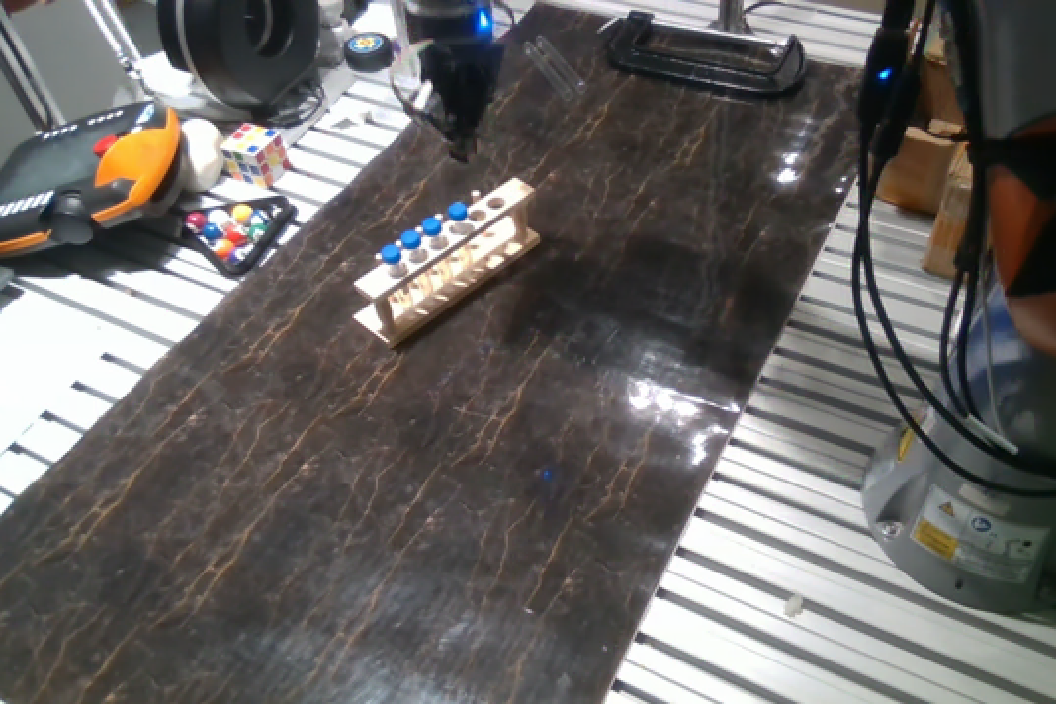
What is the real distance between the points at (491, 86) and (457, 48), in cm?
10.1
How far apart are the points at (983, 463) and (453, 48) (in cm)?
54.1
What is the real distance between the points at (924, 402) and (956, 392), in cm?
3.7
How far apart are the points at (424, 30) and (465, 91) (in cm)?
7.7
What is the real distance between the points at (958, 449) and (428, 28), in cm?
54.5
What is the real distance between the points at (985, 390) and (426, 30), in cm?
53.3
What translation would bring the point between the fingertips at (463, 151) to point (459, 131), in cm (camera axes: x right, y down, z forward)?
0.3, -0.9, -4.5
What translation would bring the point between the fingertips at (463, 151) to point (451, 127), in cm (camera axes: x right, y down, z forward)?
-0.2, -0.8, -6.2
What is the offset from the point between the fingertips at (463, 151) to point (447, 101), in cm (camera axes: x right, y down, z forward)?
-0.6, -3.2, -6.1
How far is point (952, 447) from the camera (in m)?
0.689
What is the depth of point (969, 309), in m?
0.704
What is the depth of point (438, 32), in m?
0.765
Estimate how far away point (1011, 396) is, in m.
0.659
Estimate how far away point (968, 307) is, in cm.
71.0
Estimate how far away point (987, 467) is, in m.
0.668
